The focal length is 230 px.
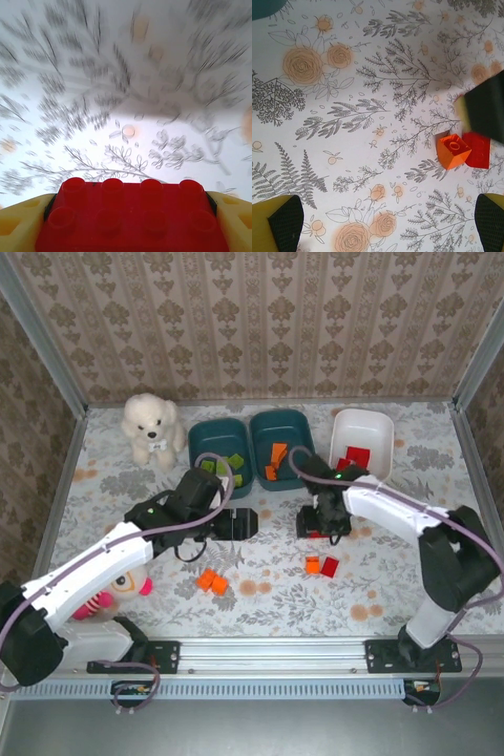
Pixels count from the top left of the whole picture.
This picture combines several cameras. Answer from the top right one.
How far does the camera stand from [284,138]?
0.743 feet

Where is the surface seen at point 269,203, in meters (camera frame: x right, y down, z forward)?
(-0.040, 0.028, 0.084)

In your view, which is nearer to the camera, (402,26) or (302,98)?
(302,98)

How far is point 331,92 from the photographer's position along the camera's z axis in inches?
9.79

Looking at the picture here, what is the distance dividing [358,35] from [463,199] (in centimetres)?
25.7

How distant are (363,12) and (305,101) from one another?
129 millimetres

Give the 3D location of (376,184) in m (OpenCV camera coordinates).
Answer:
(-0.001, 0.067, 0.263)

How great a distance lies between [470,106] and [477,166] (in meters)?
0.132

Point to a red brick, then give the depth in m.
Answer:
(478, 150), 0.302 m

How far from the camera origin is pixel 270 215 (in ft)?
0.243

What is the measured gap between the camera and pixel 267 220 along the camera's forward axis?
0.233 ft

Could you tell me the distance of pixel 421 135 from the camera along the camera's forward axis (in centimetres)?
29.3

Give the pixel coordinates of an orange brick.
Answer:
(454, 150)

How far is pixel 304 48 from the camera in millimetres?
240

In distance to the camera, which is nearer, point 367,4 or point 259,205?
point 259,205

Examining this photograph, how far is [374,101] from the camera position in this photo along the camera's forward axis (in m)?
0.269

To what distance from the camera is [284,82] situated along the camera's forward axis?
0.229m

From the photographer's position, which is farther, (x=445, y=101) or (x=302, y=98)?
(x=445, y=101)

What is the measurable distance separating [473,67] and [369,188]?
0.238 m
